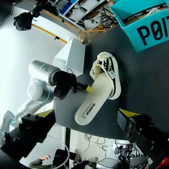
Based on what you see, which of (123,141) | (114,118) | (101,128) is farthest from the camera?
(123,141)

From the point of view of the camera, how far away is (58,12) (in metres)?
1.61

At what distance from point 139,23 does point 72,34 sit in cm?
230.3

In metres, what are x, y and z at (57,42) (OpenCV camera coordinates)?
(-0.719, -1.090, 1.943)

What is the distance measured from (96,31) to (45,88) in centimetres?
216.3

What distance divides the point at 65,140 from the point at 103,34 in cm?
199.9

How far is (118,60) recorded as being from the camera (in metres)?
0.40

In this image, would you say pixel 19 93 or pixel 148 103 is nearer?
pixel 148 103

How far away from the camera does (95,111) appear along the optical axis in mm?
292

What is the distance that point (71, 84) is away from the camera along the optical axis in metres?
0.34

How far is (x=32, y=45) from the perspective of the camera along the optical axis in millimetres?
1492

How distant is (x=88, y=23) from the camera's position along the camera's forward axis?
2060mm

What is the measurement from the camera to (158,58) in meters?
0.23

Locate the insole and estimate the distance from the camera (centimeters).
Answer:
(92, 100), 31.5 centimeters

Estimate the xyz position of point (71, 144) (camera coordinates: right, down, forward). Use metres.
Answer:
(-0.300, 1.337, 1.535)

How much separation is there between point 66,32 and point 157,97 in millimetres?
2436

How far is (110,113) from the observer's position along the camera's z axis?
0.35 m

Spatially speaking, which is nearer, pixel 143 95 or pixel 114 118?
pixel 143 95

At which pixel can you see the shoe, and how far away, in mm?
(110,71), 344 mm

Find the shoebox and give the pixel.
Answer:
(159, 24)
